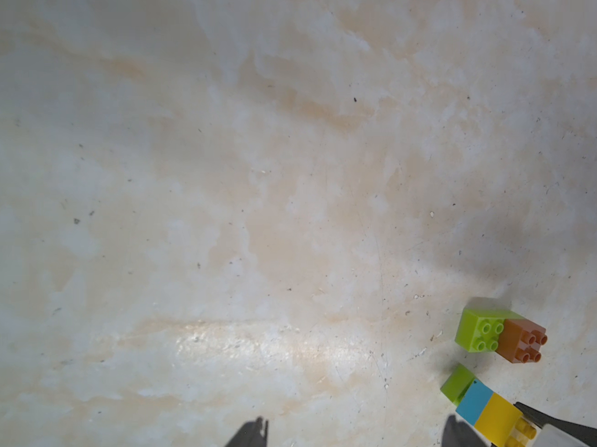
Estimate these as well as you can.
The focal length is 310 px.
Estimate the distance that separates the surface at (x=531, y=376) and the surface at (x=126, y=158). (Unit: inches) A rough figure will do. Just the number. 16
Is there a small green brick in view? Yes
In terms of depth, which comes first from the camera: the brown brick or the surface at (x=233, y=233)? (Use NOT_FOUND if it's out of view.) surface at (x=233, y=233)
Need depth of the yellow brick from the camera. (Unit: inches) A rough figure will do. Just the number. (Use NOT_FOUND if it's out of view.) 8
